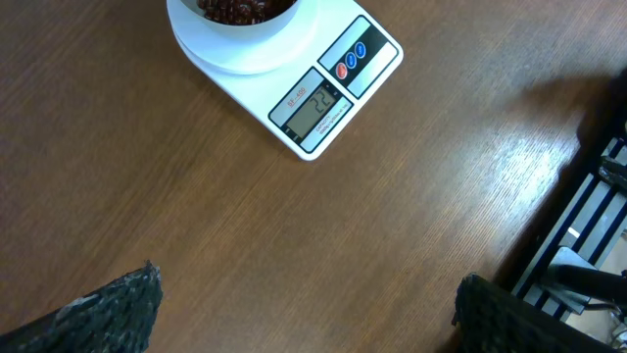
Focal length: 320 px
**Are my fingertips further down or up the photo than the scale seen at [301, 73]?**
down

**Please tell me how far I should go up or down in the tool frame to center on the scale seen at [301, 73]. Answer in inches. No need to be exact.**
1 up

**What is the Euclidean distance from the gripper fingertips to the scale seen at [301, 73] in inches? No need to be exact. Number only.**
10

